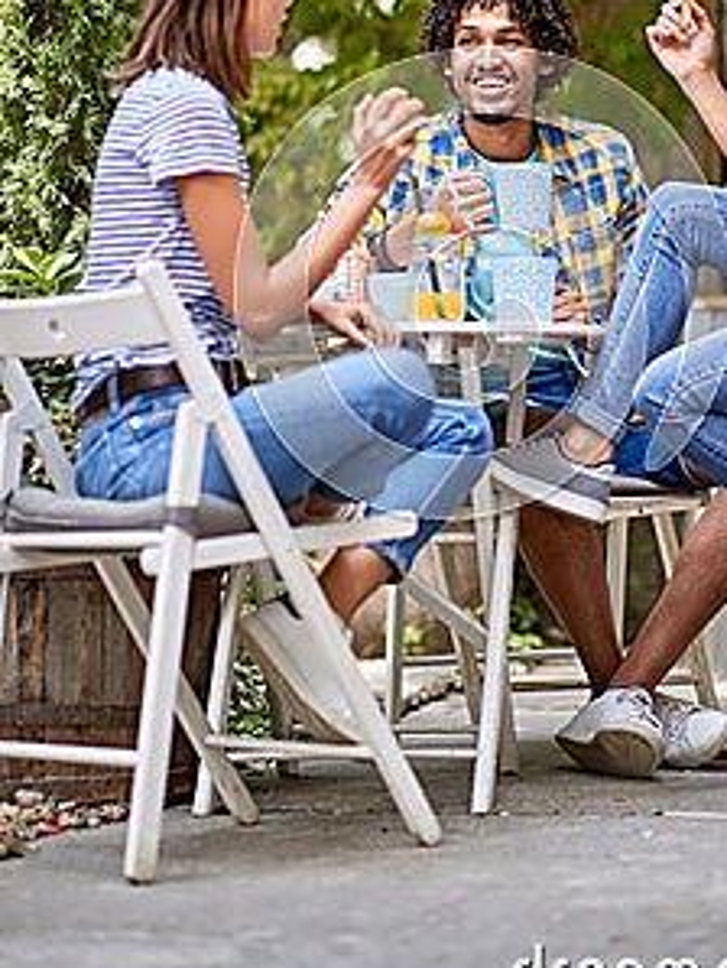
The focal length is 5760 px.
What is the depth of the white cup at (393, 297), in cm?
828.9
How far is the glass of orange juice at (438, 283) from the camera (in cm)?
842.2
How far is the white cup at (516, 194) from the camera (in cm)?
875.0
